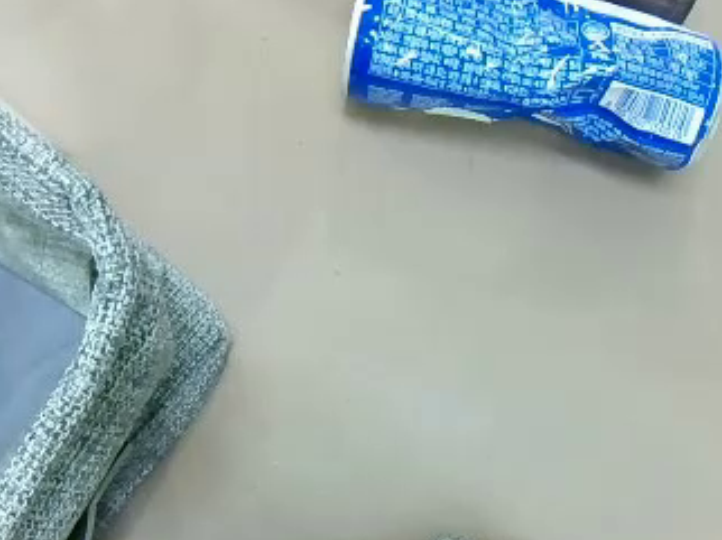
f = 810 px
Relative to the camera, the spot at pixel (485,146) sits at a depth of two hundred ninety-three millimetres.
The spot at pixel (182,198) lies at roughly two hundred seventy-nine millimetres from the camera.
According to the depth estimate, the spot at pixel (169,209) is two hundred seventy-eight millimetres from the camera.
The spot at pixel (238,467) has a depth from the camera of two hundred fifty-six millimetres.
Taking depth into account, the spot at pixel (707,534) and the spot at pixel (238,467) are one hundred sixty-eight millimetres apart.
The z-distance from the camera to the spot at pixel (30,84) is two hundred eighty-eight millimetres.
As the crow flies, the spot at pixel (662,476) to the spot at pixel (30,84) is two hundred seventy-six millimetres.
